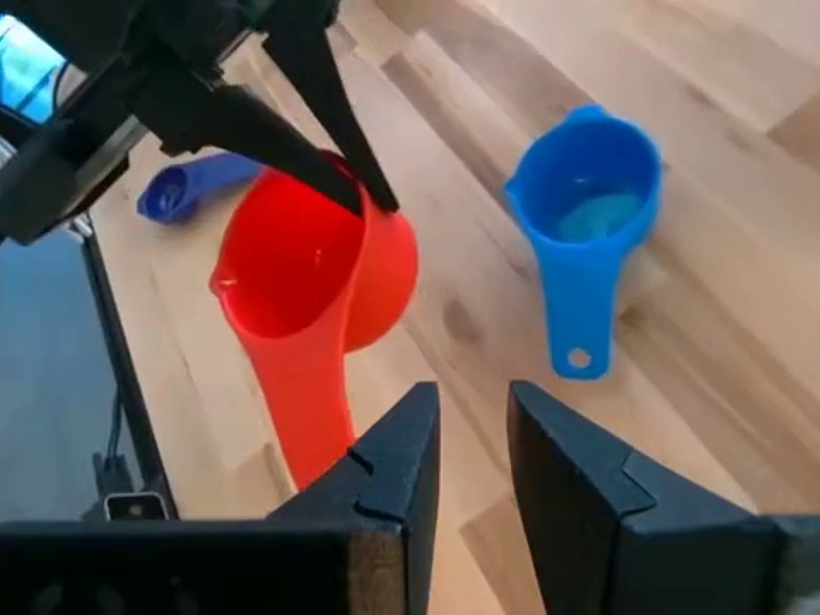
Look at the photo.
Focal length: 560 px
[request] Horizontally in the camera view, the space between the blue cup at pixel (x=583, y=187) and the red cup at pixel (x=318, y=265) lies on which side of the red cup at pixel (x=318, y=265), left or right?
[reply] Right
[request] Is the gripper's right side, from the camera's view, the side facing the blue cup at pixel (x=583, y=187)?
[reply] Yes
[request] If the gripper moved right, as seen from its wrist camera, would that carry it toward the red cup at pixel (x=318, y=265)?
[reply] No
